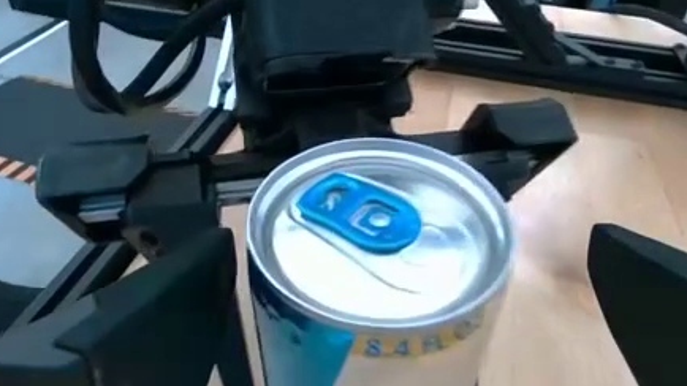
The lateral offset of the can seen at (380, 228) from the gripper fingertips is 0.006 m to the left.
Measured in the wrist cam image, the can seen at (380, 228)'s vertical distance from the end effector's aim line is 0.007 m up.
